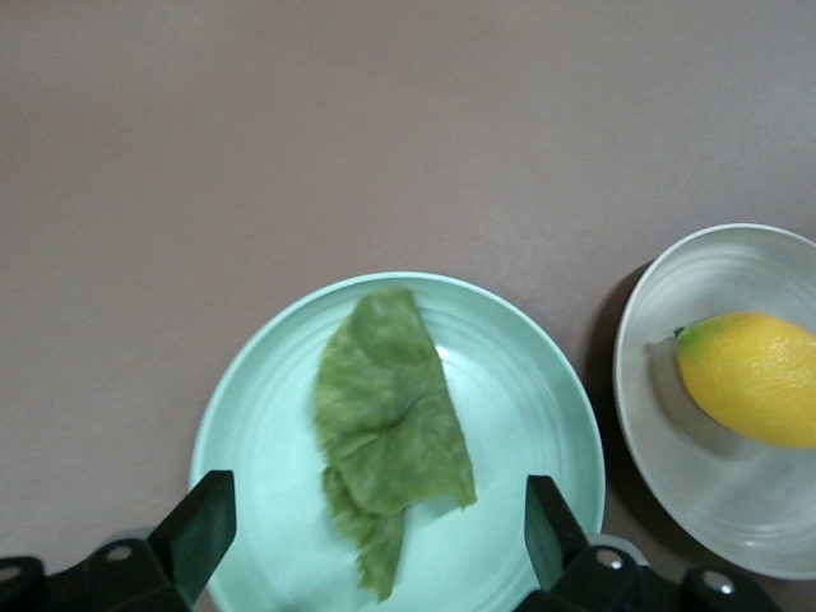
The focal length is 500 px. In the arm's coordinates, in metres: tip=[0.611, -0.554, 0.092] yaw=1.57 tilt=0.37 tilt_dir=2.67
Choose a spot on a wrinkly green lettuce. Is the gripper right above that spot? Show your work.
Wrinkly green lettuce: at (386, 423)
Spot straight below the gripper: (366, 479)
Offset right in the image ≈ 0.012 m
Offset up in the image ≈ 0.026 m
Image right, in the arm's axes = (cos(yaw), sin(yaw)) = (cos(1.57), sin(1.57)) = (0.001, 1.000)
Image up, in the arm's axes = (-sin(yaw), cos(yaw)) = (-1.000, 0.001)
Move = offset right × image right + offset up × image up = 0.012 × (0.001, 1.000) + 0.026 × (-1.000, 0.001) = (-0.026, 0.012) m
Goal = tip + move = (0.611, -0.554) + (-0.026, 0.012) = (0.585, -0.542) m
Length of the move = √((-0.026)² + 0.012²) = 0.029 m
Lined up (within 0.02 m)? 0.029 ≥ 0.02, so no
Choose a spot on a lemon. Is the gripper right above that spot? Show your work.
Lemon: at (746, 362)
Spot straight below the gripper: (366, 479)
Offset right in the image ≈ 0.184 m
Offset up in the image ≈ 0.051 m
Image right, in the arm's axes = (cos(yaw), sin(yaw)) = (cos(1.57), sin(1.57)) = (0.001, 1.000)
Image up, in the arm's axes = (-sin(yaw), cos(yaw)) = (-1.000, 0.001)
Move = offset right × image right + offset up × image up = 0.184 × (0.001, 1.000) + 0.051 × (-1.000, 0.001) = (-0.051, 0.184) m
Goal = tip + move = (0.611, -0.554) + (-0.051, 0.184) = (0.560, -0.370) m
Length of the move = √((-0.051)² + 0.184²) = 0.191 m
Lined up (within 0.02 m)? 0.191 ≥ 0.02, so no
